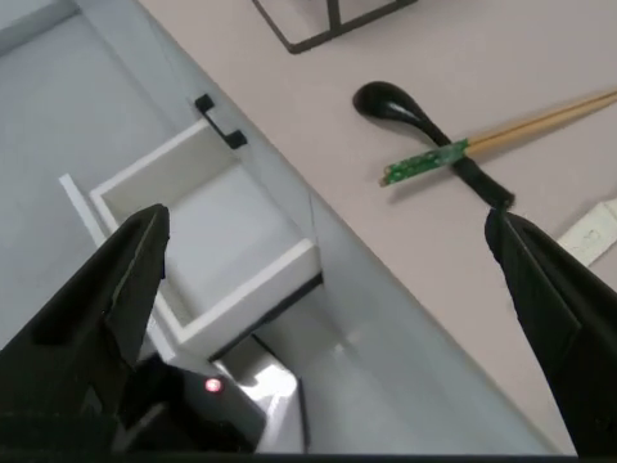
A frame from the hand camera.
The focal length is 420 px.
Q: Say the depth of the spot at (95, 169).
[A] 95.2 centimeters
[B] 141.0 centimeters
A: B
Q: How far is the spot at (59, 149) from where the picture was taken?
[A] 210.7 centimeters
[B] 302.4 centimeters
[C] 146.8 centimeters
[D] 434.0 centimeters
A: C
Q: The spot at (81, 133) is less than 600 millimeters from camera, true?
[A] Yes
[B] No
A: B
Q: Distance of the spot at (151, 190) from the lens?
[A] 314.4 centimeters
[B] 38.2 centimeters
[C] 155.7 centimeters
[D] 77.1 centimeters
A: D
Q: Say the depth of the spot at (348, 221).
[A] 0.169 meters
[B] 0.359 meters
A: B
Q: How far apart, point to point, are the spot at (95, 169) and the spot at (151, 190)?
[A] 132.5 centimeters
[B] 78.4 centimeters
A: B
